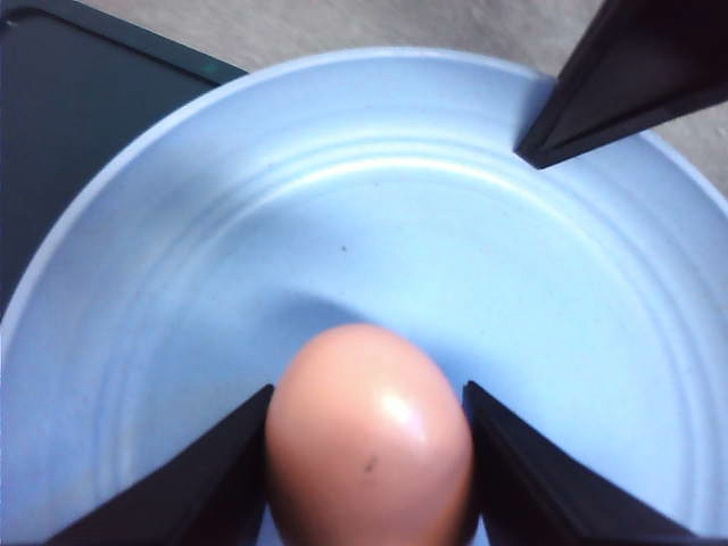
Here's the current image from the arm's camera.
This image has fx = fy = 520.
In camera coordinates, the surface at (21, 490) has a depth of 0.119 metres.
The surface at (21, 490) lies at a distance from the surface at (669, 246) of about 0.186 metres.
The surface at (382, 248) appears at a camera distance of 0.167 metres.
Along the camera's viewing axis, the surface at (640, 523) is 0.070 metres out.
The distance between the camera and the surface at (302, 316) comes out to 0.161 metres.
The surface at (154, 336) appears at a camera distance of 0.150 metres.
